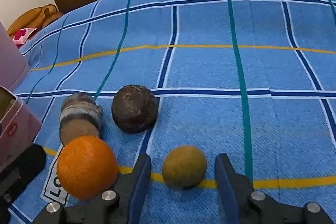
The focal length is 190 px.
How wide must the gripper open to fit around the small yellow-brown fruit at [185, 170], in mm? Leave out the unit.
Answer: 27
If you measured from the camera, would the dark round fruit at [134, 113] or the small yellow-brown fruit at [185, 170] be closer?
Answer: small yellow-brown fruit
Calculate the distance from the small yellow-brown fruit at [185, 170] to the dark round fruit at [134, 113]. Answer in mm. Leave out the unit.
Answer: 63
